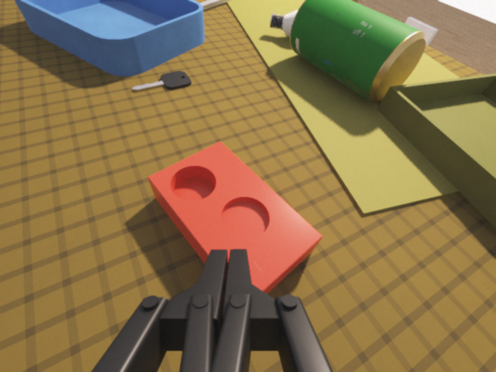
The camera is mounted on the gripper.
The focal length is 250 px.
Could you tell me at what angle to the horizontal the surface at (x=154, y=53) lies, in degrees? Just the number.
90
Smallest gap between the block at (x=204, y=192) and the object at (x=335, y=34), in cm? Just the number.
15
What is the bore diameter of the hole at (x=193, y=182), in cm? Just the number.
3
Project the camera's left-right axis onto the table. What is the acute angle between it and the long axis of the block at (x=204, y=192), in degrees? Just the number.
49
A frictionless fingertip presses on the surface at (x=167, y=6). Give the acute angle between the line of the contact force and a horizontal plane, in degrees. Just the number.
0
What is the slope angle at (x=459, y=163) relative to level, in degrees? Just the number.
90
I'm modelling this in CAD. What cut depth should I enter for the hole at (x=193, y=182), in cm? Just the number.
1
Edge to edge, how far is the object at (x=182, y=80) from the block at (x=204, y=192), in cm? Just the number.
11
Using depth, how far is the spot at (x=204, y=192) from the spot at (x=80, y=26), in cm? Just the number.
22
